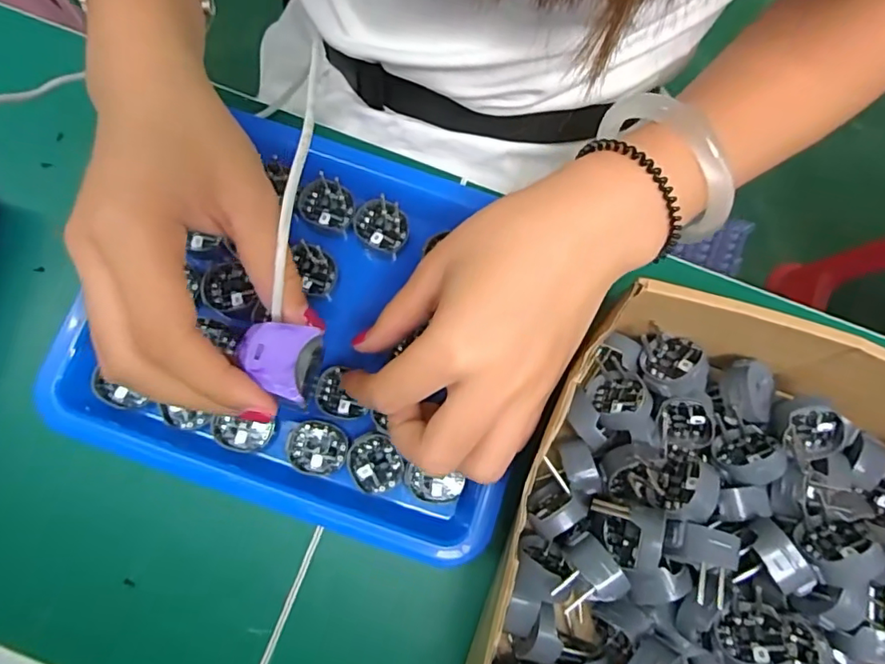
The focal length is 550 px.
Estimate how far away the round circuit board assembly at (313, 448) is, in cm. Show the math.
Opposite edges: (286, 448), (348, 448)
True size ≈ 2.9 cm
Apparent size = 348 - 286 = 62 px
Depth = focal length · true size / apparent size = 550 · 2.9 / 62 = 25.7 cm
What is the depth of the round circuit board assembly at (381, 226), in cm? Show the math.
Opposite edges: (357, 208), (406, 241)
True size ≈ 3.1 cm
Apparent size = √((406 - 357)² + (241 - 208)²) = 59 px
Depth = focal length · true size / apparent size = 550 · 3.1 / 59 = 28.9 cm
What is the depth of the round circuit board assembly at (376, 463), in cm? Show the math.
Opposite edges: (356, 438), (392, 488)
True size ≈ 2.9 cm
Apparent size = √((392 - 356)² + (488 - 438)²) = 62 px
Depth = focal length · true size / apparent size = 550 · 2.9 / 62 = 25.7 cm
